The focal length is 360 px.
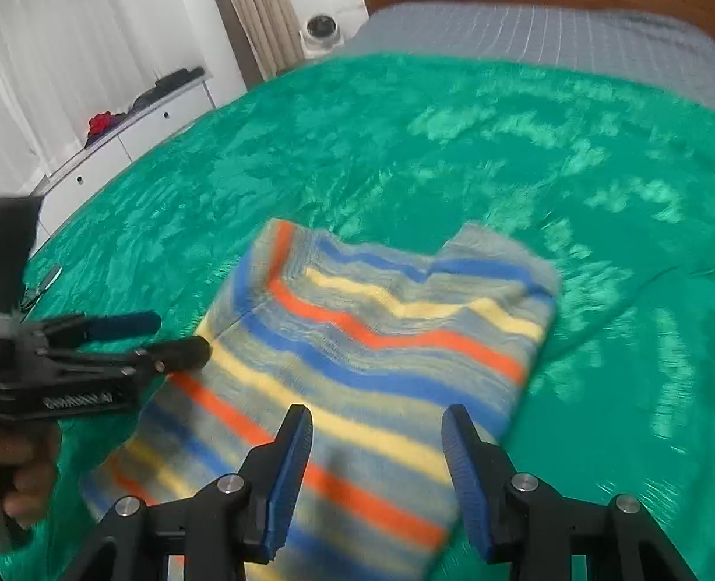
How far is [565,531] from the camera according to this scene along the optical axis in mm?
51

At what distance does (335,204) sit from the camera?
0.30 meters

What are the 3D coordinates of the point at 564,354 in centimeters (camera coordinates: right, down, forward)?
(10.3, 3.0, 15.5)

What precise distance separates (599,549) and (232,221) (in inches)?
13.65

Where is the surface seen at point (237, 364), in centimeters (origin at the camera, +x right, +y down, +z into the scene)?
(-7.0, 4.2, 19.6)

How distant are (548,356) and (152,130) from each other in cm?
210.7

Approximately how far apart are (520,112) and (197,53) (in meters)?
2.07

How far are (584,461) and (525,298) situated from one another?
9.0cm

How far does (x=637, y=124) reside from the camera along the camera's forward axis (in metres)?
0.32

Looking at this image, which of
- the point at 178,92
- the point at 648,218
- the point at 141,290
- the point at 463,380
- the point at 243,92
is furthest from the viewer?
the point at 243,92

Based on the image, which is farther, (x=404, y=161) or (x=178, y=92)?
(x=178, y=92)

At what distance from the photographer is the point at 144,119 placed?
153.8 centimetres

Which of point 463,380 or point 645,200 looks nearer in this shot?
point 463,380

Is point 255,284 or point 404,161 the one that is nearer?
point 255,284

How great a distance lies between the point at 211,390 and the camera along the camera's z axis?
0.19m

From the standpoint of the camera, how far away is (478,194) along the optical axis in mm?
266

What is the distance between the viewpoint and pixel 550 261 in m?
0.20

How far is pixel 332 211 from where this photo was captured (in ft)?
0.95

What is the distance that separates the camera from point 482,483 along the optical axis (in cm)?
7.3

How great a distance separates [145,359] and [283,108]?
0.58m

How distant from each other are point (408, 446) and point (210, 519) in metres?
0.10

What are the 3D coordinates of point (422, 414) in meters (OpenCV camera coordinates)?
(0.027, 0.052, 0.143)

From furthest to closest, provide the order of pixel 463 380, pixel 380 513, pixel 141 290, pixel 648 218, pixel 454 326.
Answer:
pixel 141 290 → pixel 648 218 → pixel 454 326 → pixel 463 380 → pixel 380 513
